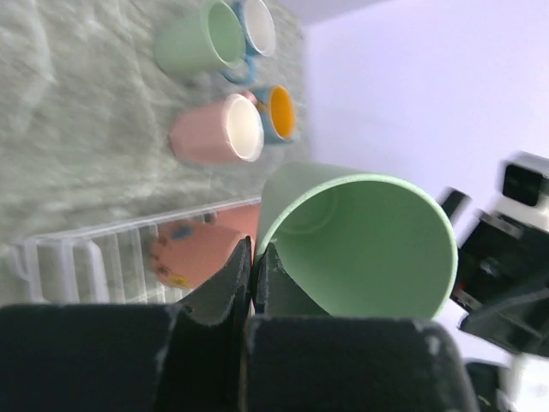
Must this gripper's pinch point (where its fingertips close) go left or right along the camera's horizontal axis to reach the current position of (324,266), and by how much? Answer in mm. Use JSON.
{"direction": "right", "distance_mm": 37}

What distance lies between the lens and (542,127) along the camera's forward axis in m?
0.684

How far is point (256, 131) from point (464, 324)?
0.333 metres

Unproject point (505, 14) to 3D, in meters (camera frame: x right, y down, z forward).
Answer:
(0.479, -0.400, 0.686)

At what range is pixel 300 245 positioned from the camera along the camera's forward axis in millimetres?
226

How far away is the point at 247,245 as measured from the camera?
0.451ft

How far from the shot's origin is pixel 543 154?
68.7 centimetres

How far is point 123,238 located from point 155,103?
18.4 centimetres

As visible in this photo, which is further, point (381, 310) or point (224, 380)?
point (381, 310)

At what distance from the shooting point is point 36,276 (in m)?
0.320

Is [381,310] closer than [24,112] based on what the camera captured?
Yes

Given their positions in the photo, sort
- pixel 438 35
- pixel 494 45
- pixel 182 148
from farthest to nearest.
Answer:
pixel 438 35 > pixel 494 45 > pixel 182 148

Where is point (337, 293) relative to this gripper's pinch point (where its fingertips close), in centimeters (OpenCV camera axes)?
(4.1, 2.9, 3.3)

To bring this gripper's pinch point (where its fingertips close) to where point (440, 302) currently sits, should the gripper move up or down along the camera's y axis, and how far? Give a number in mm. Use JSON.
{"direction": "down", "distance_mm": 22}

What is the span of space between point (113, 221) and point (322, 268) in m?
0.288

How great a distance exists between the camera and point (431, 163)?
79.8 centimetres

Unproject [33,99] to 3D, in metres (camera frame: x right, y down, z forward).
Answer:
(-0.232, -0.106, 0.321)

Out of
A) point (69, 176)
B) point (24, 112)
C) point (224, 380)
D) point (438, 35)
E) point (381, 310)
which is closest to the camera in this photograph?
point (224, 380)

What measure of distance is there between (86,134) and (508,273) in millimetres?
448

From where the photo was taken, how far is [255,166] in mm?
656

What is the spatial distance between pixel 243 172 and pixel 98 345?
596 millimetres

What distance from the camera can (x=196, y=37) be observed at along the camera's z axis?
1.293ft

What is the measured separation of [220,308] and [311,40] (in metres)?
0.956

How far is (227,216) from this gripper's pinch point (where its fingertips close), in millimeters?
324

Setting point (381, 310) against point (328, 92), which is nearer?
point (381, 310)

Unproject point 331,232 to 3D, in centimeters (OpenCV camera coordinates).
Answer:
(3.8, 1.6, 22.1)

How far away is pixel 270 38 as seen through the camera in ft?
1.707
